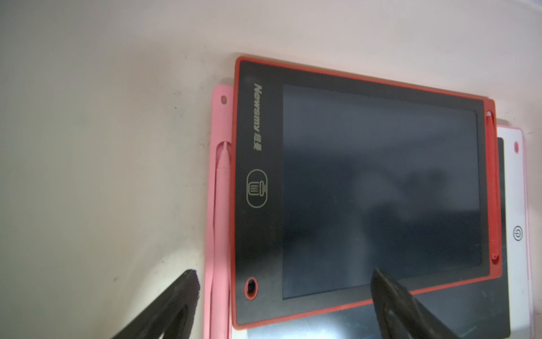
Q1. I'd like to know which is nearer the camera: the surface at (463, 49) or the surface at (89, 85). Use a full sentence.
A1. Between the surface at (89, 85) and the surface at (463, 49), the nearer to the camera turns out to be the surface at (89, 85).

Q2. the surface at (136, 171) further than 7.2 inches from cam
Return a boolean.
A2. false

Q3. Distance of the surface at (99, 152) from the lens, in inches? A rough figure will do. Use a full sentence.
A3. From the lens, the surface at (99, 152) is about 4 inches away.

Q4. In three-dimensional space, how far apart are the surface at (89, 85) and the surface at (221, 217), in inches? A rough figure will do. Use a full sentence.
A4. The straight-line distance between the surface at (89, 85) and the surface at (221, 217) is 4 inches.

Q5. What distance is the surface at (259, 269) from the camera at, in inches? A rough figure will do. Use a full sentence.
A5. In camera coordinates, the surface at (259, 269) has a depth of 4 inches.

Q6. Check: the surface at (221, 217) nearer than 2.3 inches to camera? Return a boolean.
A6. false

